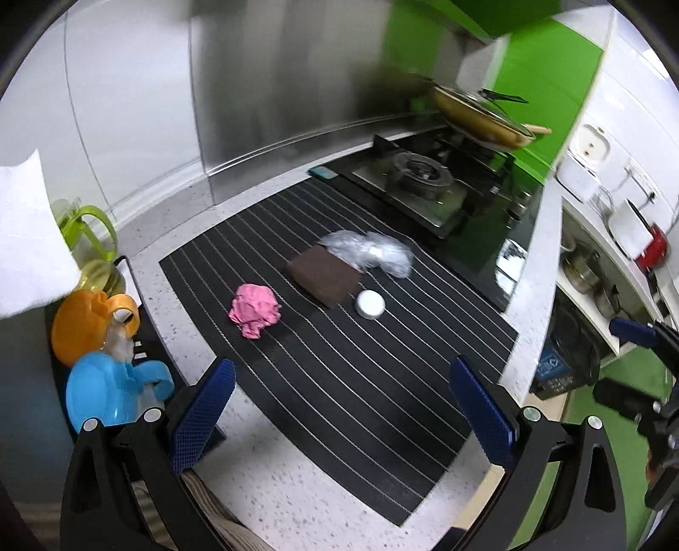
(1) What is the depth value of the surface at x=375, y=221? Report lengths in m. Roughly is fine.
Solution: I'd say 0.40 m.
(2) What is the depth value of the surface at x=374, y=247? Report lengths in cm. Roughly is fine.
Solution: It's about 32 cm away.
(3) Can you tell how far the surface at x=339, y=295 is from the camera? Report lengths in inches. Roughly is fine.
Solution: I'd say 11 in.
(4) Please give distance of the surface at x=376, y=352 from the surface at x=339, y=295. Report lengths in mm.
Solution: I'd say 75 mm.
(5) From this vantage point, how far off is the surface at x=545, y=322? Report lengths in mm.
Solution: 336 mm from the camera.
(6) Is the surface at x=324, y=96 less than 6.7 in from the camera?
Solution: no
